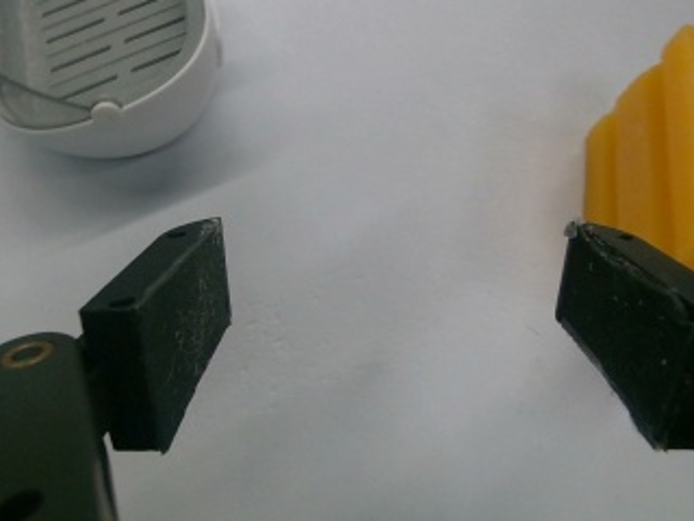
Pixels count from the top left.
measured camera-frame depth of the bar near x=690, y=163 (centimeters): 15.7
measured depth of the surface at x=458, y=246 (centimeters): 20.6
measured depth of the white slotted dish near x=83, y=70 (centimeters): 18.8
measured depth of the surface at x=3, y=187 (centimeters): 19.3
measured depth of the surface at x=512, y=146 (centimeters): 23.7
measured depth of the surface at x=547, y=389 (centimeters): 18.2
